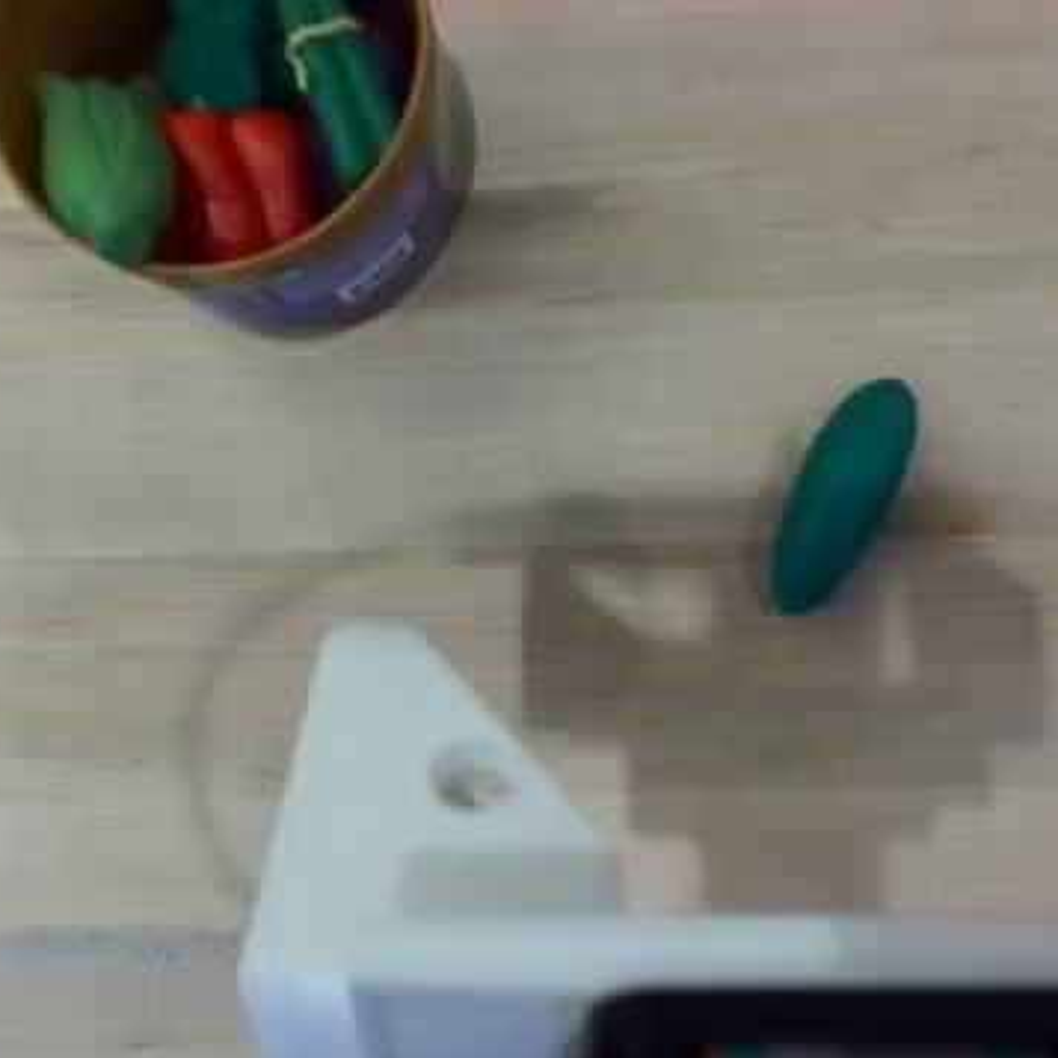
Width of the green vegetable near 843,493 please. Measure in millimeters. 35
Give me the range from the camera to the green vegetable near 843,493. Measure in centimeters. 37.5
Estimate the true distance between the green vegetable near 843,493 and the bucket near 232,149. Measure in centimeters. 23.4
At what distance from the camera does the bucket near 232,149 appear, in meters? 0.352
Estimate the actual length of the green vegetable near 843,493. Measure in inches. 3.6
